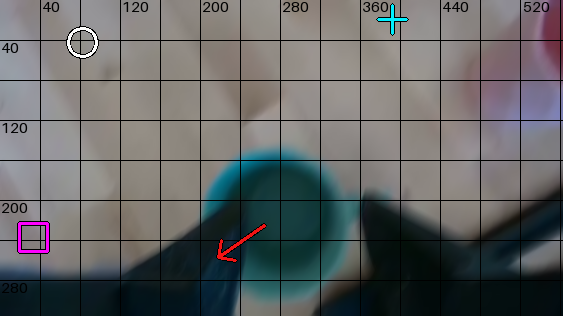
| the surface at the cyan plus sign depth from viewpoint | 27.8 cm |
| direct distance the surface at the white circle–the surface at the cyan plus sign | 30.1 cm |
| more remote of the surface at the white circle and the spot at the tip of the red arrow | The surface at the white circle |
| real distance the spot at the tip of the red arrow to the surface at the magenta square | 33.5 cm |
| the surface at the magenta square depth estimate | 30.4 cm |
